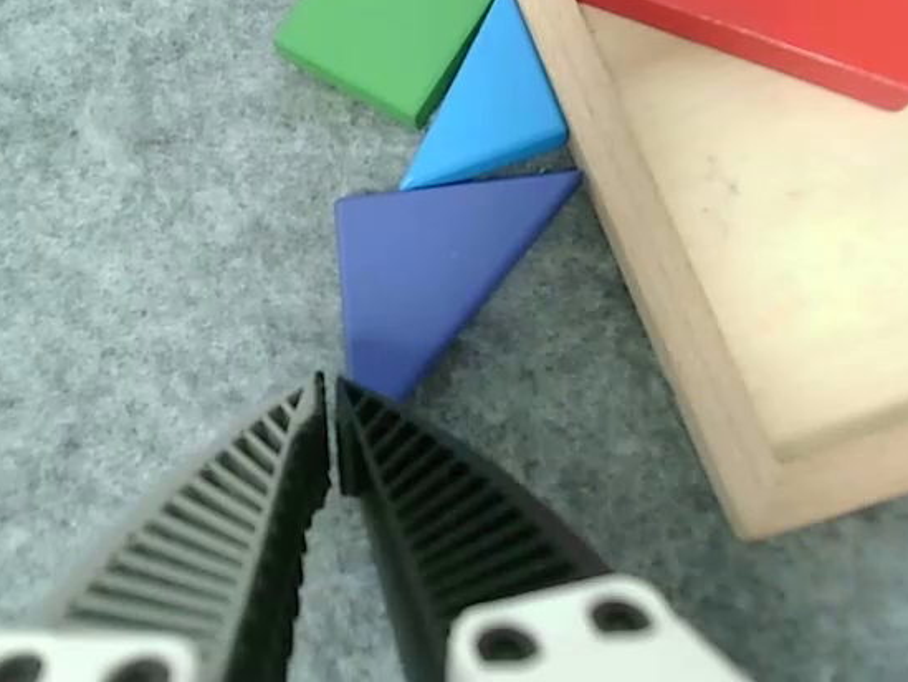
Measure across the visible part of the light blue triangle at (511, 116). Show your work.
True span ≈ 2.5 cm
Opposite edges: (452, 85), (565, 145)
Span in pixels = √((565 − 452)² + (145 − 85)²) = 128 px
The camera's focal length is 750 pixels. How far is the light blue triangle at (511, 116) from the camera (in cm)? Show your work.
Depth = focal length × true span / span in pixels = 750 × 2.5 / 128 = 14.6 cm
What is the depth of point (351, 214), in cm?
14.2
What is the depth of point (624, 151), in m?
0.14
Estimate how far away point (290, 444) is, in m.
0.10
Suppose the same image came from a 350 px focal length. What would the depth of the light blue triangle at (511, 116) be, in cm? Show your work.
Depth = focal length × true span / span in pixels = 350 × 2.5 / 128 = 6.8 cm
